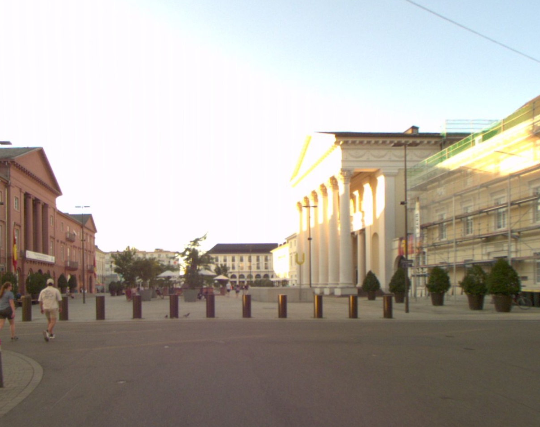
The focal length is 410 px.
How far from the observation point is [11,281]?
28282 millimetres

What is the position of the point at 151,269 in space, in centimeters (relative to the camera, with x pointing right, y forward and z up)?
(-1172, 3817, -541)

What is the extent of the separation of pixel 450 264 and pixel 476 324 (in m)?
21.4

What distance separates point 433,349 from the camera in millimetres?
11104

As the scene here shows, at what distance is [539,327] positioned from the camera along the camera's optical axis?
16.5 metres

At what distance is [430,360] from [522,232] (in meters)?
26.6

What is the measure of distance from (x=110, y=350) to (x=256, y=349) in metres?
3.75

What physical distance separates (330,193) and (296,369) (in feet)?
161

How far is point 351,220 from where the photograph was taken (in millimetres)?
51749

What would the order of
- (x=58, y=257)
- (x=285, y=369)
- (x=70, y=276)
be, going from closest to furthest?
1. (x=285, y=369)
2. (x=58, y=257)
3. (x=70, y=276)

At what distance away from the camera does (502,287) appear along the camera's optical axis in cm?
2456

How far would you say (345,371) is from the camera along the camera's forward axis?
25.9 feet

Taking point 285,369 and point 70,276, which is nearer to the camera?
point 285,369

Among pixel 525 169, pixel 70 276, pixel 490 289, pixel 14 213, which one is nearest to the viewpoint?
pixel 490 289

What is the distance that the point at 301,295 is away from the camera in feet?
121

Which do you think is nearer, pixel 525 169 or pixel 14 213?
pixel 525 169

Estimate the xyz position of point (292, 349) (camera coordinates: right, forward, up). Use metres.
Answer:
(0.51, 10.28, -3.48)

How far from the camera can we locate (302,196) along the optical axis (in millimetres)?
68573

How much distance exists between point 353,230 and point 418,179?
18911 millimetres

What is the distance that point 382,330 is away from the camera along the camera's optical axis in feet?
48.9

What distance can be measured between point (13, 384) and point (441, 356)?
9.27m

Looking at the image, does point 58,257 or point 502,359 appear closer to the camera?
point 502,359

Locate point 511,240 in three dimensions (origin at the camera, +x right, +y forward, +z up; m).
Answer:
(14.42, 28.06, -1.98)
